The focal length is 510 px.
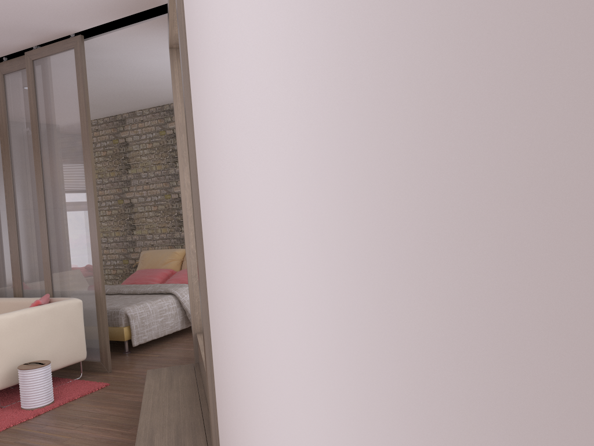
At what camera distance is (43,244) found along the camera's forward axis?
523 centimetres

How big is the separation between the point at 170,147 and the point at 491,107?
26.8 feet

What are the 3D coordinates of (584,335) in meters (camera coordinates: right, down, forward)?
(0.10, 0.04, 0.18)

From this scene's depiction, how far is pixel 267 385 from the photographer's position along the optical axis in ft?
2.80

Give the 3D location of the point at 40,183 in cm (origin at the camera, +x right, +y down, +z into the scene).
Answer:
(-260, -40, 520)

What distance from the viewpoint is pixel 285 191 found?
0.60 meters

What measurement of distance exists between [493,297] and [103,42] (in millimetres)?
5646

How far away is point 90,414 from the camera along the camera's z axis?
12.5 feet

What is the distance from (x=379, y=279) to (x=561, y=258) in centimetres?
17

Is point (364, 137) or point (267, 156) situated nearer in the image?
point (364, 137)

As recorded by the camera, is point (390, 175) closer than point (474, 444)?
No

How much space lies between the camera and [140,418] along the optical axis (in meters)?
3.03

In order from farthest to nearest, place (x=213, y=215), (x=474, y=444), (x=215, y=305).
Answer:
(x=215, y=305), (x=213, y=215), (x=474, y=444)

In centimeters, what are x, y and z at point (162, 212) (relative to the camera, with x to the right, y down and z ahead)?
(-213, -16, 816)

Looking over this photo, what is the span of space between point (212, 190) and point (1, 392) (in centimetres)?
402

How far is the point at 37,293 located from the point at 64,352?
1128mm

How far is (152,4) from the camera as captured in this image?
4.38 meters

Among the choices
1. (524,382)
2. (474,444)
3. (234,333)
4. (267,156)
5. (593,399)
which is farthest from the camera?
(234,333)

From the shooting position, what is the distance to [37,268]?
212 inches

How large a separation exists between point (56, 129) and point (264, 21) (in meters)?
5.06

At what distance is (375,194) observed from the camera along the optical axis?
1.13ft

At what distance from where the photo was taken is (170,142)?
802cm

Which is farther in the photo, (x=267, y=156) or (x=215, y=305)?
(x=215, y=305)
